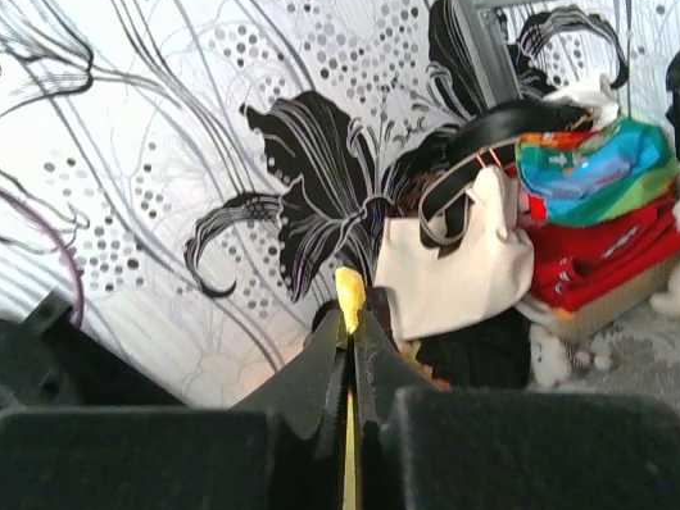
Query: quick q: the spot at pixel column 658, row 114 farther from cam than the spot at pixel column 0, row 451?
Result: Yep.
Query: Along the viewing direction, how far away is the spot at pixel column 307, row 319, in cm? No need to be exact.
Result: 88 cm.
Query: Estimate the distance that separates the spot at pixel column 648, row 255 and the spot at pixel column 13, row 167. Answer in cm. No need to be exact.
Result: 78 cm.
